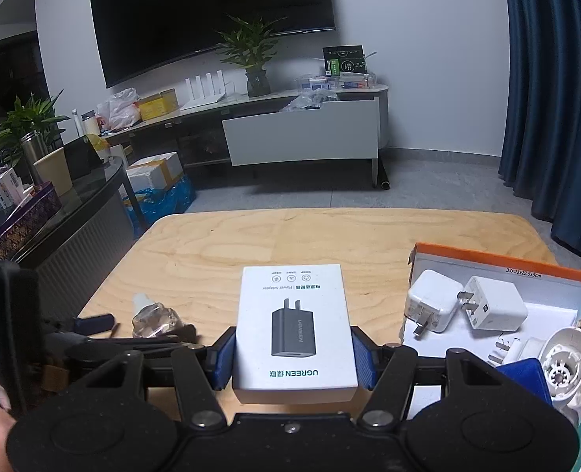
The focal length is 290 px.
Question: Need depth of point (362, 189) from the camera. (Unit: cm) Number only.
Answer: 131.6

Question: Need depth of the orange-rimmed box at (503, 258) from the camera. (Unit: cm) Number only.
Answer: 20.7

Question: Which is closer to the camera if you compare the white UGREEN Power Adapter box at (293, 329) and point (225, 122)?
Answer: white UGREEN Power Adapter box at (293, 329)

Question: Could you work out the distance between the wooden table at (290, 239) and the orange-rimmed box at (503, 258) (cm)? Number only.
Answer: 24.3

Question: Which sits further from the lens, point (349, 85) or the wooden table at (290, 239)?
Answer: point (349, 85)

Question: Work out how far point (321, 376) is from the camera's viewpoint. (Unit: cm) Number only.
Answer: 10.8

